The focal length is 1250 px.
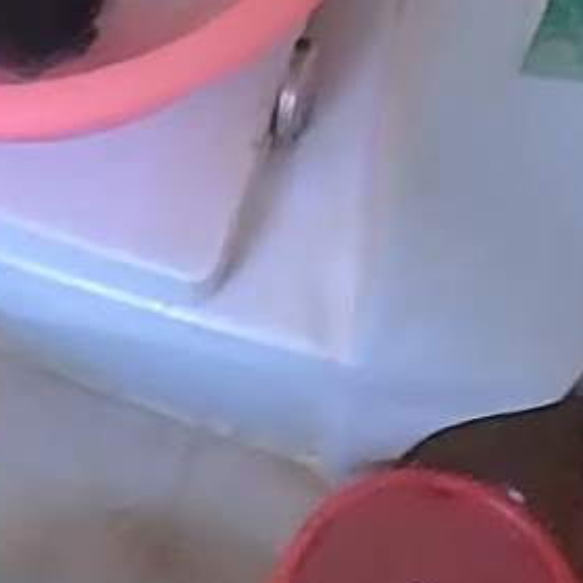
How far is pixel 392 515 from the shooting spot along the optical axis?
0.915 m

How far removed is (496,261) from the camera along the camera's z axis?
584 mm

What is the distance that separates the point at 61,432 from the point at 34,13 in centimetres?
54.8

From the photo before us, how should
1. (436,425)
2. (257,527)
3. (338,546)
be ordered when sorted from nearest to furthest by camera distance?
(436,425) → (338,546) → (257,527)

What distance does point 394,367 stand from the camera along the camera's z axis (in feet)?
2.298

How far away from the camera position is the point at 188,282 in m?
0.709

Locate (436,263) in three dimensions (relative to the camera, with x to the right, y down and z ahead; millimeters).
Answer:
(71, -14, 615)

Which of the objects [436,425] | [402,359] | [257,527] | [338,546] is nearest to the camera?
[402,359]

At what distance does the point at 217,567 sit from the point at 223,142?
0.476m

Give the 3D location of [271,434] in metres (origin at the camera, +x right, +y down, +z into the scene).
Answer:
(-0.017, 0.121, 1.075)

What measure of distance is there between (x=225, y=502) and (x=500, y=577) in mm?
274

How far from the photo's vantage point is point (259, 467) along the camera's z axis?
109.8 cm

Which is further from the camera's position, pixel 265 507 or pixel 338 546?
pixel 265 507

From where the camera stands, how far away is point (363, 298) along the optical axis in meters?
0.669

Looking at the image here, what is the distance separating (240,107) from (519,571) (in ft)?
1.340

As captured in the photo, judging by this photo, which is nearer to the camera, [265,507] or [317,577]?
[317,577]

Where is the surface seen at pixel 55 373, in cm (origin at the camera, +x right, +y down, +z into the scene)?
(-21.2, 7.4, 112.0)

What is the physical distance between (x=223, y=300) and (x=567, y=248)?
225 mm

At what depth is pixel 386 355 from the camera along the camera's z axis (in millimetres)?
690

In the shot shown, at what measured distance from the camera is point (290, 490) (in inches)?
42.77

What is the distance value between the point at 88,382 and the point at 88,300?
391mm

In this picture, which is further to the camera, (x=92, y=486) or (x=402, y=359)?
(x=92, y=486)

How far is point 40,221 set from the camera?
695 mm
